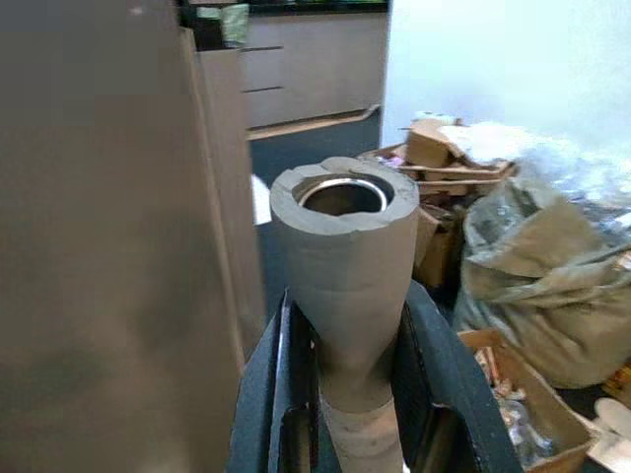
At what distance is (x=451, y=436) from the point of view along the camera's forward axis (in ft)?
0.221

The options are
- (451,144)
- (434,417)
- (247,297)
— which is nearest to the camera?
(434,417)

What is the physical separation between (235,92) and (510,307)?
2.880 feet

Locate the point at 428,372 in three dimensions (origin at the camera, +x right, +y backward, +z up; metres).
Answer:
(0.020, -0.069, -0.025)

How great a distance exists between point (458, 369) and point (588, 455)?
1.170 m

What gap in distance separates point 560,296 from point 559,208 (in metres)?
0.216

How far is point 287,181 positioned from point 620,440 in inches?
49.72

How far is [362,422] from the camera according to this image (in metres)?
0.099

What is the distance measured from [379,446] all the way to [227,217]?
0.474m

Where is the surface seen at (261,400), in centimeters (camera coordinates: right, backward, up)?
(-0.9, -6.7, -2.9)

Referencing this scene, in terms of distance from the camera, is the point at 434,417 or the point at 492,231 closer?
the point at 434,417

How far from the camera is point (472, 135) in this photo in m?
1.364

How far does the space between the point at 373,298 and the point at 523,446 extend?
1.027 metres

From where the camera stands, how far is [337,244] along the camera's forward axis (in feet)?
0.208

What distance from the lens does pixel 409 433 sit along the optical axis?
7.5cm

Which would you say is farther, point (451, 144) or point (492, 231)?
point (451, 144)

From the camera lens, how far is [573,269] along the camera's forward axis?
89.6 cm

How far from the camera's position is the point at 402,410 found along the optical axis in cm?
7.8

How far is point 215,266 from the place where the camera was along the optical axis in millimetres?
585

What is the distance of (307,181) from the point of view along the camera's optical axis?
77 millimetres

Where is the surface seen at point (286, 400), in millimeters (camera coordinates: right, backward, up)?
(-5, -66, -29)

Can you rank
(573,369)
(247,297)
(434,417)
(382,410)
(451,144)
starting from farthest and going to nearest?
(451,144)
(573,369)
(247,297)
(382,410)
(434,417)
